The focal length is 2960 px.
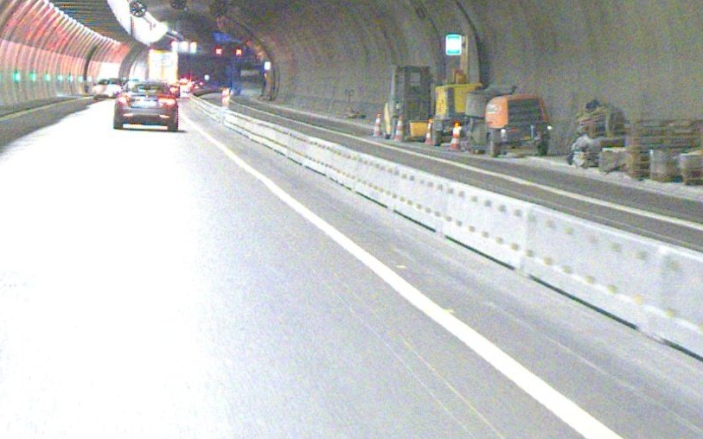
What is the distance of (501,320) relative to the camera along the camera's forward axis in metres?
19.2

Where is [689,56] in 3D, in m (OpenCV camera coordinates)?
(6.73, -3.23, 59.59)

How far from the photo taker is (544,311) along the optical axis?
20029 millimetres

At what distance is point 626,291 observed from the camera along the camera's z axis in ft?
64.9

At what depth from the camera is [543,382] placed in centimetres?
1516

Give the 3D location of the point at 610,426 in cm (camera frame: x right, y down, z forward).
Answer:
(115, 91, 1335)

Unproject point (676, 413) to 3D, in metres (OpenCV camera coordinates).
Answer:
(1.50, 0.89, 13.85)

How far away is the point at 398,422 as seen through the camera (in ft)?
43.0

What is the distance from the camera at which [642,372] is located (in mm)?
15829

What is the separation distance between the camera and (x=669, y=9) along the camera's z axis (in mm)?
60839

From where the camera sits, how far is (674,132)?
52486 mm

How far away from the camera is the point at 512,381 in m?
15.1
